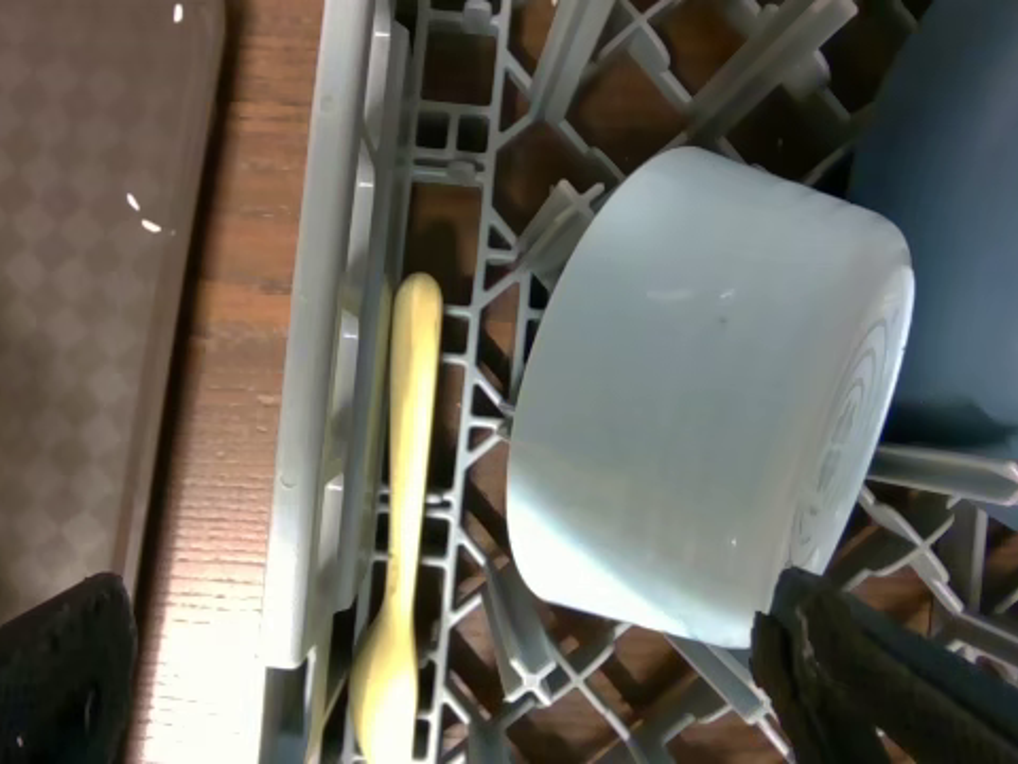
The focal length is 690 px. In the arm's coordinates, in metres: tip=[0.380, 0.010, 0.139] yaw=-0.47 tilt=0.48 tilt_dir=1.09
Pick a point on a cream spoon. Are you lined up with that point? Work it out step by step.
Cream spoon: at (399, 489)
Going straight down, the gripper lands at: (436, 505)
Offset right in the picture ≈ -0.012 m
Offset up in the picture ≈ 0.006 m
Picture right, in the arm's axes = (cos(yaw), sin(yaw)) = (cos(-0.47), sin(-0.47)) = (0.892, -0.453)
Picture up, in the arm's axes = (-sin(yaw), cos(yaw)) = (0.453, 0.892)
Move = offset right × picture right + offset up × picture up = -0.012 × (0.892, -0.453) + 0.006 × (0.453, 0.892) = (-0.008, 0.011) m
New position = tip + move = (0.380, 0.010) + (-0.008, 0.011) = (0.372, 0.021) m
Length of the move = √((-0.008)² + 0.011²) = 0.014 m
Lined up (within 0.02 m)? 0.014 < 0.02, so yes
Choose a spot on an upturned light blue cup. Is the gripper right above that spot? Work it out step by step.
Upturned light blue cup: at (722, 425)
Going straight down, the gripper lands at: (436, 505)
Offset right in the picture ≈ 0.049 m
Offset up in the picture ≈ 0.028 m
Picture right, in the arm's axes = (cos(yaw), sin(yaw)) = (cos(-0.47), sin(-0.47)) = (0.892, -0.453)
Picture up, in the arm's axes = (-sin(yaw), cos(yaw)) = (0.453, 0.892)
Move = offset right × picture right + offset up × picture up = 0.049 × (0.892, -0.453) + 0.028 × (0.453, 0.892) = (0.056, 0.003) m
New position = tip + move = (0.380, 0.010) + (0.056, 0.003) = (0.436, 0.013) m
Length of the move = √(0.056² + 0.003²) = 0.056 m
Lined up (within 0.02 m)? 0.056 ≥ 0.02, so no
